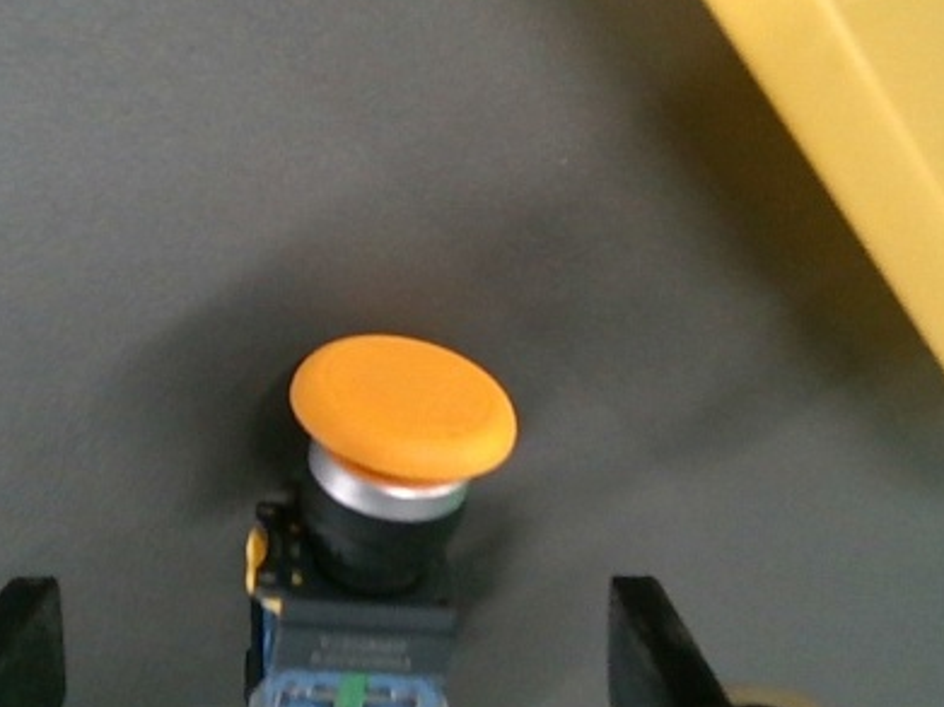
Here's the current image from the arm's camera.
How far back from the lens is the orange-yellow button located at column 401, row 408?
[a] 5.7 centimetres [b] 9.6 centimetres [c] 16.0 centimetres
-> c
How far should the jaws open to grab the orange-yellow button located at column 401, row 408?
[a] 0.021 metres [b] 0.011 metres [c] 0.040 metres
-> c
